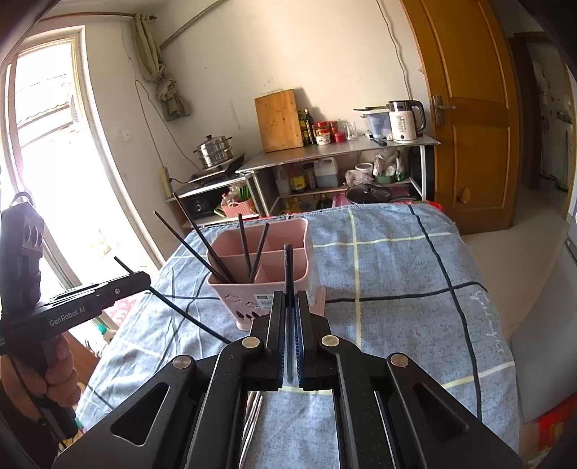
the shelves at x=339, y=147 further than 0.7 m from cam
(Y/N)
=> Y
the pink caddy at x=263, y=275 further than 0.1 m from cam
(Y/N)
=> Y
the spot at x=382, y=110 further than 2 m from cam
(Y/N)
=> N
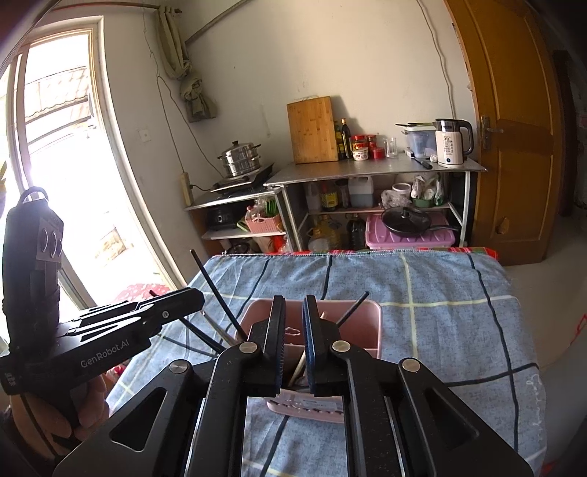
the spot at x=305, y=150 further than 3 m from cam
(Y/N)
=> N
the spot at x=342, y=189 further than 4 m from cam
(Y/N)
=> N
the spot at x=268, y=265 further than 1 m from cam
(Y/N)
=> N
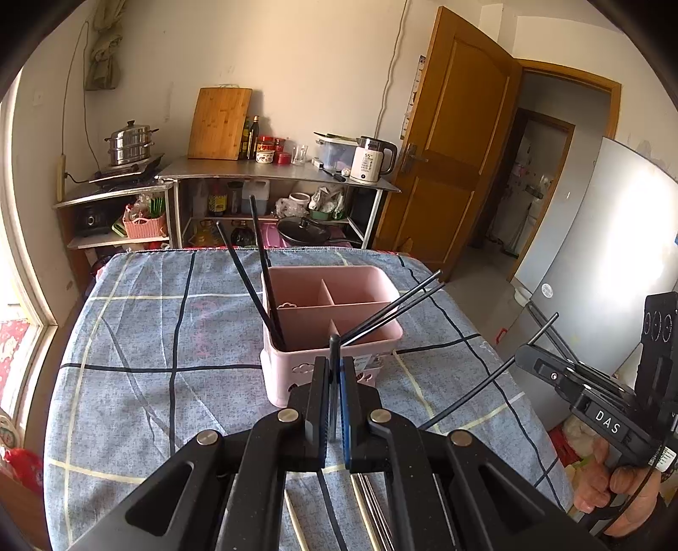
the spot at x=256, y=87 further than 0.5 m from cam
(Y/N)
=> Y
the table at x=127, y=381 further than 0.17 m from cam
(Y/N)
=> Y
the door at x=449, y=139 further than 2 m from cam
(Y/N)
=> N
